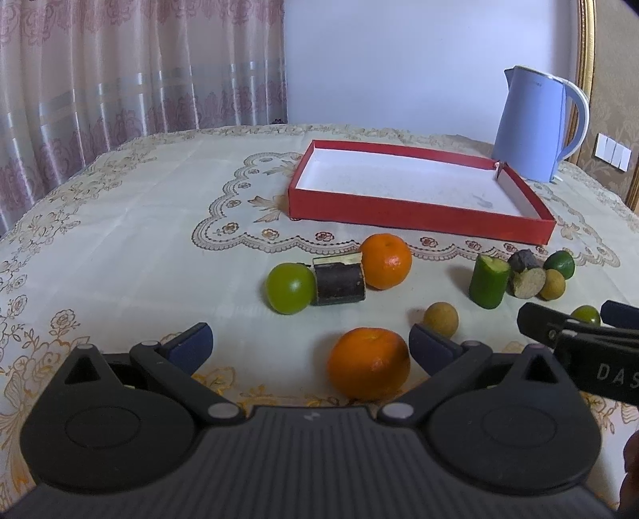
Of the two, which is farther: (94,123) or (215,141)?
(94,123)

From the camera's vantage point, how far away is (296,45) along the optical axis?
1074 mm

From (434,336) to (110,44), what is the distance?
0.988 meters

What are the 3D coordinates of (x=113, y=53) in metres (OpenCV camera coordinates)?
(-0.570, -0.573, 0.563)

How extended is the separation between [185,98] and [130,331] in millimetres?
922

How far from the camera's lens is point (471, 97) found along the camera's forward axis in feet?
2.977

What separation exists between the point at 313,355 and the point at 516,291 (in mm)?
178

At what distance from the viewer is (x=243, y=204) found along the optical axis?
330 millimetres

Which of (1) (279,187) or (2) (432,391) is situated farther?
(1) (279,187)

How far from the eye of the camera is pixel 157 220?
11.95 inches

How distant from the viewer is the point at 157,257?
0.823 feet

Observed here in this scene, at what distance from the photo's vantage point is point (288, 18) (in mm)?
1008

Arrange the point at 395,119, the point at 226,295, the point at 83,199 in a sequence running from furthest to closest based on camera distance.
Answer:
1. the point at 395,119
2. the point at 83,199
3. the point at 226,295

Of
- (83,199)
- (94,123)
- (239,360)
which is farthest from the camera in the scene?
(94,123)

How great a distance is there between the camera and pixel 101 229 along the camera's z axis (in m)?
0.292

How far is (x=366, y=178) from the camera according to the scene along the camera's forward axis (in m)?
0.386

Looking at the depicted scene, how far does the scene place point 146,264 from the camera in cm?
24.1

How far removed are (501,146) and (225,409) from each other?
2.113 feet

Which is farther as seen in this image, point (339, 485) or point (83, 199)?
point (83, 199)

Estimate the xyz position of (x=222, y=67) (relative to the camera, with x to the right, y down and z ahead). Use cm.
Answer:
(-33.7, -69.7, 92.3)

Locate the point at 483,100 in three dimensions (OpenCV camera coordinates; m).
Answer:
(0.655, -0.583, 0.892)

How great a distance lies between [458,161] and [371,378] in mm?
394

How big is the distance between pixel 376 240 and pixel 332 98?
1.146 meters
